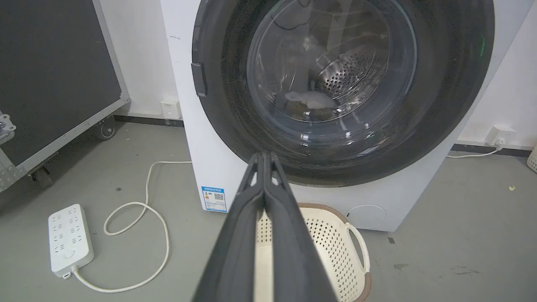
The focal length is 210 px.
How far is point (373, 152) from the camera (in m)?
0.414
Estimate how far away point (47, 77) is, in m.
0.680
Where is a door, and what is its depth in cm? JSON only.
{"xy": [227, 126], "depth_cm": 43.9}
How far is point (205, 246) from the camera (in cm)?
60.2
